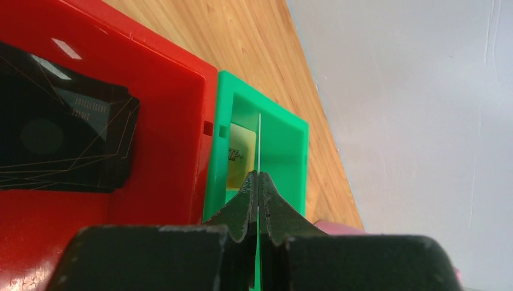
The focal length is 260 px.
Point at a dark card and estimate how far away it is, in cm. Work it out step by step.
Position in the image: (60, 136)
Endpoints: (53, 187), (70, 69)
Size in pixels = √((70 − 53)² + (187 − 69)²) = 119 px
Physical size ≈ 5.6 cm
Distance from the camera = focal length × physical size / size in pixels = 260 × 5.6 / 119 = 12.2 cm
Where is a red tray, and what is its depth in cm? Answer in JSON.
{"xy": [163, 91], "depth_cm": 14.6}
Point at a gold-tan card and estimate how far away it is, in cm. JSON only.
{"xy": [239, 154], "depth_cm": 22.8}
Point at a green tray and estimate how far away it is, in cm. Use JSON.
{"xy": [284, 145], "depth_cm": 24.0}
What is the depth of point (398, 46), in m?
0.369
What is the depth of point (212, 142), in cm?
13.8
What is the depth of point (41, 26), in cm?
9.5
